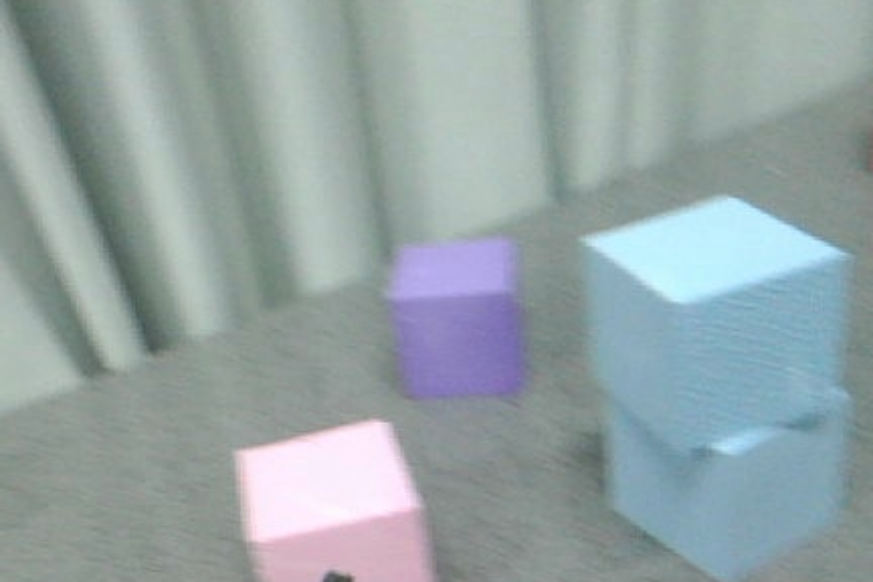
Would the purple cube at (453,292) need a longer hook than the smooth block at (714,302) to pull it in to the camera? yes
If paper is unrolled rightward across the image from beyond both, which of the pebbled blue block at (732,504) or the purple cube at (453,292) vanishes under it second? the pebbled blue block
Sweeping across the image from its right edge, which of the purple cube at (453,292) or the smooth block at (714,302) would the gripper draw level with first? the smooth block
Trimming the picture strip by strip from its top, does the purple cube at (453,292) survive longer than the pebbled blue block at (732,504)? no
